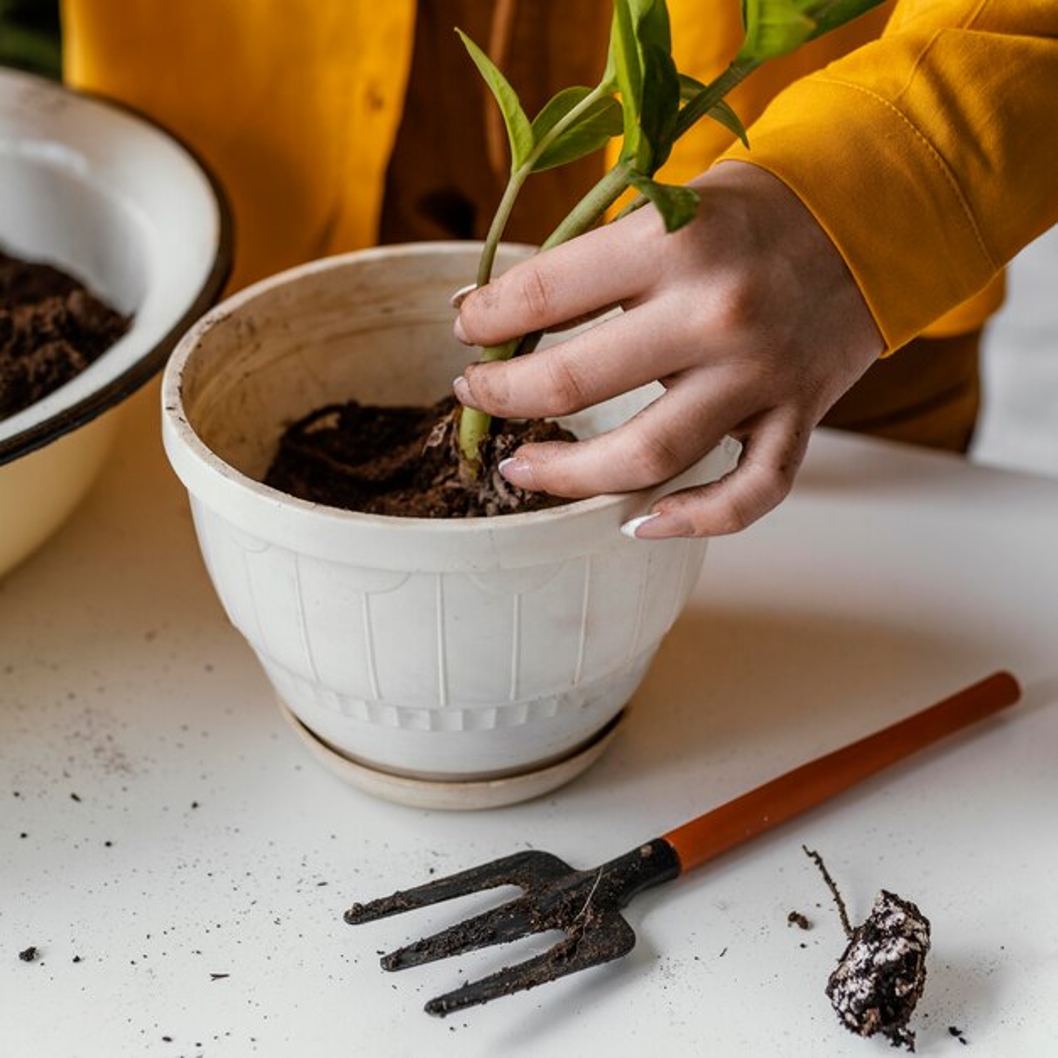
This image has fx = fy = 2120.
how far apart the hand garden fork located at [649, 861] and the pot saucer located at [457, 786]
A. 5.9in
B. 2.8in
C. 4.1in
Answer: B
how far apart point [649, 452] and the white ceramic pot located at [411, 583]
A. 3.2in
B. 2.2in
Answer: A
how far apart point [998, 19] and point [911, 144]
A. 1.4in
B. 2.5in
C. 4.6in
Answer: B
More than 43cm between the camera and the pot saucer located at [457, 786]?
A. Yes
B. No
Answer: A
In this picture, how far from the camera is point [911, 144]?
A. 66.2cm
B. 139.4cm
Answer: A
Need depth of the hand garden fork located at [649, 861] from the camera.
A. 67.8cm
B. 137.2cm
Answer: A
